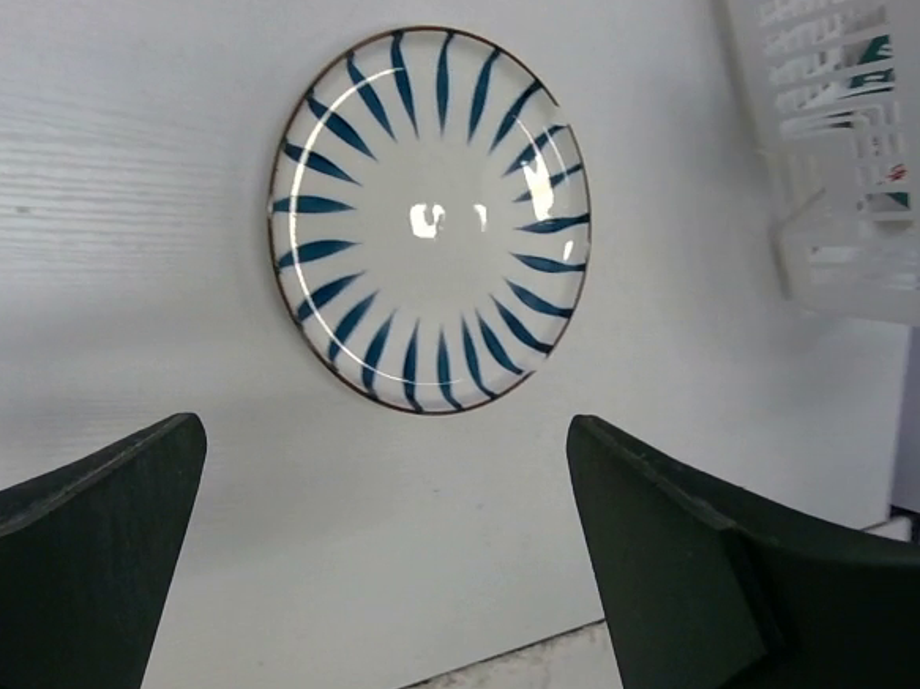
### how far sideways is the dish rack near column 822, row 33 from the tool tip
Something like 26 centimetres to the right.

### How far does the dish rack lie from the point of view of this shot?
It's roughly 38 centimetres from the lens.

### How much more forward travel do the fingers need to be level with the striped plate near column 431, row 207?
19 centimetres ahead.

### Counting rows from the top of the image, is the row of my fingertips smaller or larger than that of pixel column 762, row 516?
The row number is smaller for the fingertips.

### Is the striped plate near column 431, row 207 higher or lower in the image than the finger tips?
The striped plate near column 431, row 207 is higher in the image.

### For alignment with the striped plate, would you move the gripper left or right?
Should be right.

